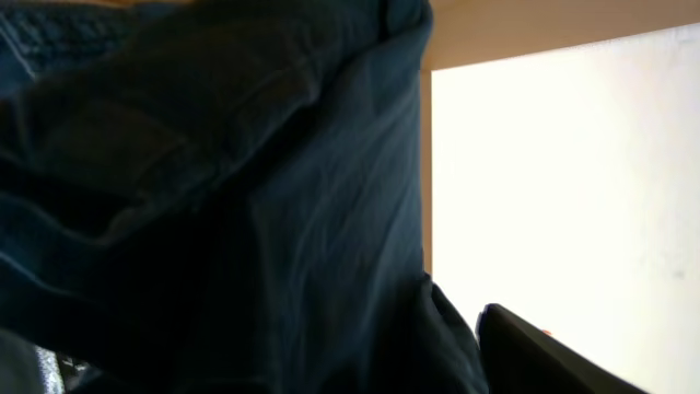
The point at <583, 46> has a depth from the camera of 16 inches.
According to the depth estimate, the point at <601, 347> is 17 inches from the camera.
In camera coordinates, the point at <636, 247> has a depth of 16 inches.
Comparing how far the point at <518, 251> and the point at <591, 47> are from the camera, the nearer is the point at <591, 47>.
